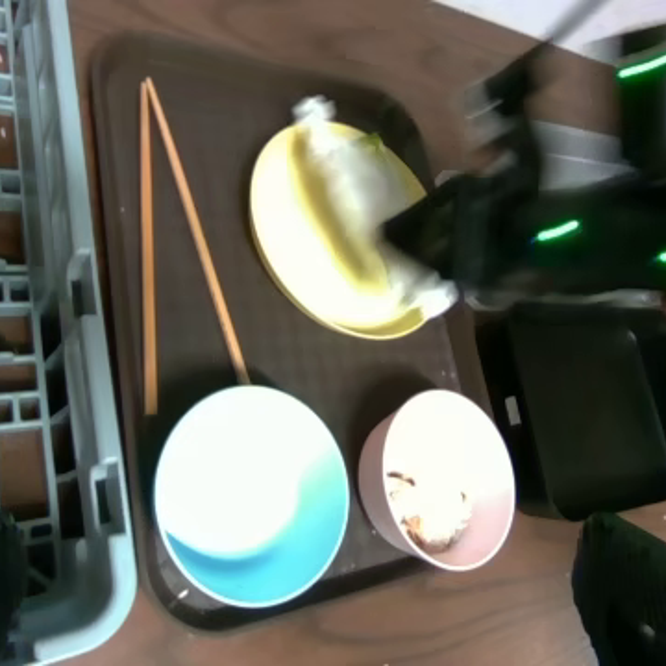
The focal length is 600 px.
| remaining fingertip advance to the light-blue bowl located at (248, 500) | 22.0 cm. |
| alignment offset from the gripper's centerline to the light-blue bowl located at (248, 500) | Left by 2.6 cm / down by 18.5 cm. |
